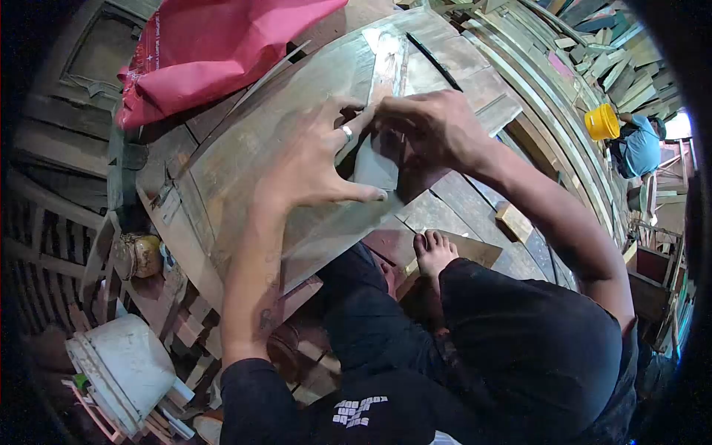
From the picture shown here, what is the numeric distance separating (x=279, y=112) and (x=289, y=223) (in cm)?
15.8

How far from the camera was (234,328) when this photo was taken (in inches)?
10.14

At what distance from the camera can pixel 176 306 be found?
0.404m

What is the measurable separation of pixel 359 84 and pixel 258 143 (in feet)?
0.544

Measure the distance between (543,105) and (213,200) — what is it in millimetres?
1438

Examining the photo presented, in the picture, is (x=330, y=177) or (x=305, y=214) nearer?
(x=330, y=177)

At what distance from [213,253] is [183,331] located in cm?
37.2

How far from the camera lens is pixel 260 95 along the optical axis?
28.7 cm

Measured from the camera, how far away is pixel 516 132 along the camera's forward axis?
834 mm

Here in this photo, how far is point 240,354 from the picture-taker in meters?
0.262

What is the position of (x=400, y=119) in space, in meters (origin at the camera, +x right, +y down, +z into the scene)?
(0.049, -0.111, 0.213)

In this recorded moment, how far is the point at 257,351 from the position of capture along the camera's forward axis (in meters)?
0.267

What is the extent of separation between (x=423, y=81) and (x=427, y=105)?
0.129 meters

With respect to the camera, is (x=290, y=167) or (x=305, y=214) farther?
(x=305, y=214)

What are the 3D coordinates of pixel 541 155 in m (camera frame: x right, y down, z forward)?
(0.934, -0.357, 0.799)

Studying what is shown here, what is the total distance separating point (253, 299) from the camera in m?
0.255

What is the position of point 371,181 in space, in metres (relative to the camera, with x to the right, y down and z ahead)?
(0.021, -0.054, 0.263)

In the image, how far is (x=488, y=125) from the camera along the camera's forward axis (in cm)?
28.1

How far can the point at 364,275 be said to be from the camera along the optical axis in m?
0.493

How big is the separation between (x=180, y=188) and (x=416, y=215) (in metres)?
0.892
